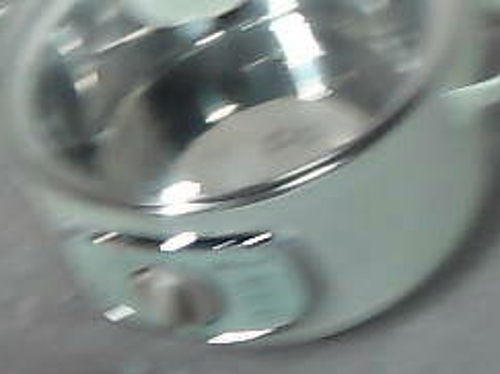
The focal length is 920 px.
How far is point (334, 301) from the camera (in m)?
0.430
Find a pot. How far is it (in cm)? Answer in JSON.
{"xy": [243, 101], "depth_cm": 57.9}
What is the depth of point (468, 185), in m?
0.455
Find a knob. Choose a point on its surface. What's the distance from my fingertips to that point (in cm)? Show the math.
Where the fingertips would meet: pixel (238, 340), depth: about 13.4 cm
Knob: pixel (177, 298), depth: about 41.2 cm
Forward = object depth - fingertip depth = 41.2 - 13.4 = 27.8 cm
Right of the fingertips: about -2.7 cm
Down from the fingertips: about 3.6 cm
Total distance = sqrt(forward^2 + right^2 + down^2) = sqrt(27.8^2 + (-2.7)^2 + 3.6^2) = 28.2 cm
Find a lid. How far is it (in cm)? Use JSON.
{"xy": [151, 87], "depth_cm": 55.8}
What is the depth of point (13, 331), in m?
0.534
